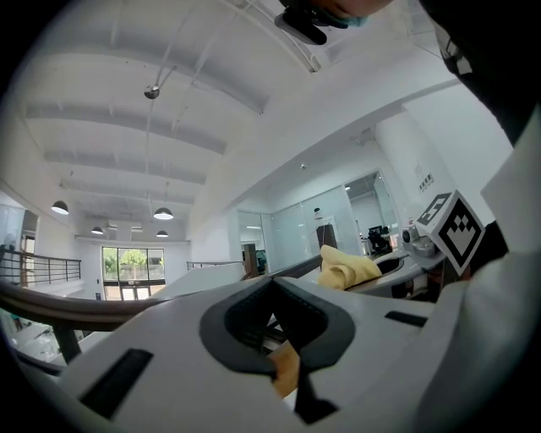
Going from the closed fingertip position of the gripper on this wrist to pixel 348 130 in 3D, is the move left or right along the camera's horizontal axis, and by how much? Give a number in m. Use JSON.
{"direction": "right", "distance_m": 0.814}

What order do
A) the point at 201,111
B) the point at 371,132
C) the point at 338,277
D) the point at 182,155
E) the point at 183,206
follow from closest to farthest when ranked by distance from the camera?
the point at 338,277
the point at 201,111
the point at 371,132
the point at 182,155
the point at 183,206

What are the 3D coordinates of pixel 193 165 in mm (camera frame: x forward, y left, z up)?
(3153, 2206, 1439)

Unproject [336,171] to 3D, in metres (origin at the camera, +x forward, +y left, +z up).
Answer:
(2.934, -1.631, 1.136)

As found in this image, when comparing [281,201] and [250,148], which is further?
[281,201]

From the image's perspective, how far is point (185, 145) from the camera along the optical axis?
245.0 cm

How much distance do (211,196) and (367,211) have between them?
6.091 metres

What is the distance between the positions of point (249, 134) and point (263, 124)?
1.274 ft

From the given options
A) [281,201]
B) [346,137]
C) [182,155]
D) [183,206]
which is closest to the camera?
[346,137]

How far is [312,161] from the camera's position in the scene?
3374mm

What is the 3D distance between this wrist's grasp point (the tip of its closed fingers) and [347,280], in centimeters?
9.6

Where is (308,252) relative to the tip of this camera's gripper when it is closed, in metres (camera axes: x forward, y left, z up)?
(3.193, -1.005, -0.925)

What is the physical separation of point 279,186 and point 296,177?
658mm

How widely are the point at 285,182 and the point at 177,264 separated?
5800 millimetres

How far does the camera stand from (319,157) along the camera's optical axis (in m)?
3.241

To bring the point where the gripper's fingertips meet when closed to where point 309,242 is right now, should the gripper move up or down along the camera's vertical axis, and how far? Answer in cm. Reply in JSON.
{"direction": "down", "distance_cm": 64.8}

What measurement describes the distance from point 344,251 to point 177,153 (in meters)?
4.709

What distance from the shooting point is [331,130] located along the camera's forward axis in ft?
3.712

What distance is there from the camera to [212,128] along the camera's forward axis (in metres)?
2.369

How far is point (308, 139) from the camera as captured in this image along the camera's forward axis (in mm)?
1332

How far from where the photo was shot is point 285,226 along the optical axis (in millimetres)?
3908

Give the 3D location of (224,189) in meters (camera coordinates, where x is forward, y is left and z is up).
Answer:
(2.719, 1.042, 0.606)

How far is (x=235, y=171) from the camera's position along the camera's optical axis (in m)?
2.437

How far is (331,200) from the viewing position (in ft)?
9.876

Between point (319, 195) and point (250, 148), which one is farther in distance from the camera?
point (319, 195)

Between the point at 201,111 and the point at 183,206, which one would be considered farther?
the point at 183,206

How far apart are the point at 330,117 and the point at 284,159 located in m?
0.742
